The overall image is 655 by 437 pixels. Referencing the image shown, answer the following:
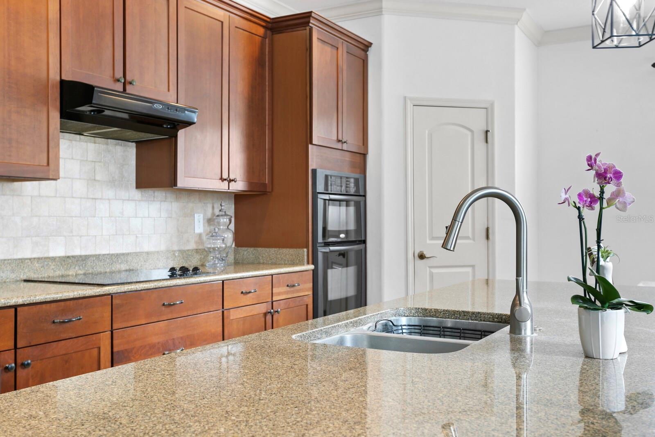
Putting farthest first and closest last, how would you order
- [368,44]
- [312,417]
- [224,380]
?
1. [368,44]
2. [224,380]
3. [312,417]

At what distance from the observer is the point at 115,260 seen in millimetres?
3250

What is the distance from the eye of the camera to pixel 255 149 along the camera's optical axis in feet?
12.6

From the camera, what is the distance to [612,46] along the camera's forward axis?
2127mm

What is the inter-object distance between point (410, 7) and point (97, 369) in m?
3.38

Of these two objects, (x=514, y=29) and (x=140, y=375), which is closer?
(x=140, y=375)

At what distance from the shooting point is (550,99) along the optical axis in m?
5.16

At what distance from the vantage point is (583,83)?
502cm

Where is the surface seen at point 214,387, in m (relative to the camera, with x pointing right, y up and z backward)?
(-0.19, -0.29, -1.00)

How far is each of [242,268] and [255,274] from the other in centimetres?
19

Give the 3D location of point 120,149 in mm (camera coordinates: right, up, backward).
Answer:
(-1181, 394, -3326)

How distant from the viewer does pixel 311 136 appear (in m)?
3.85

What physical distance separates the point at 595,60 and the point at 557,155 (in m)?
0.84

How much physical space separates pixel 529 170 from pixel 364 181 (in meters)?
1.53

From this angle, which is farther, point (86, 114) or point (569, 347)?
point (86, 114)

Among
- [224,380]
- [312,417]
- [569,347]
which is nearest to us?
[312,417]

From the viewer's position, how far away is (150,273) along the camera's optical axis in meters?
3.13

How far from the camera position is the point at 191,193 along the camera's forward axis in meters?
3.80

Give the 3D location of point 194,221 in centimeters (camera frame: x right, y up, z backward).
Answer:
(-87, -2, -382)

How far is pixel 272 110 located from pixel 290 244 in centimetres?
92

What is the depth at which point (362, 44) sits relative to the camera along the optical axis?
439cm

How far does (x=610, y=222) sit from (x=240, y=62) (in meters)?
3.30

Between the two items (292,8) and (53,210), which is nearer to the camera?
(53,210)
